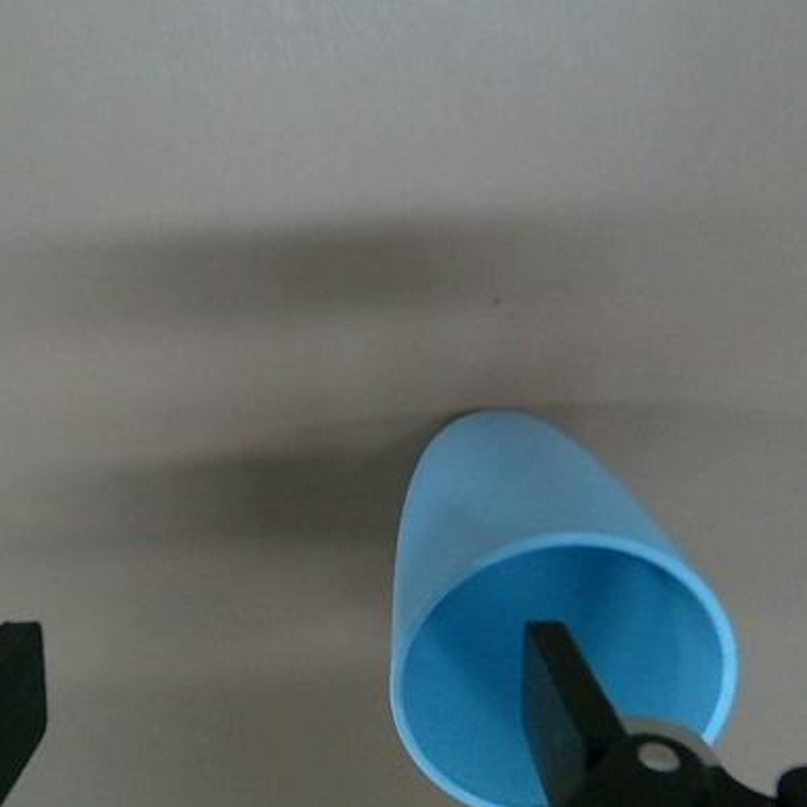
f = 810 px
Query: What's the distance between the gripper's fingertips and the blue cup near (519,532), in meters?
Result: Distance is 0.057 m.
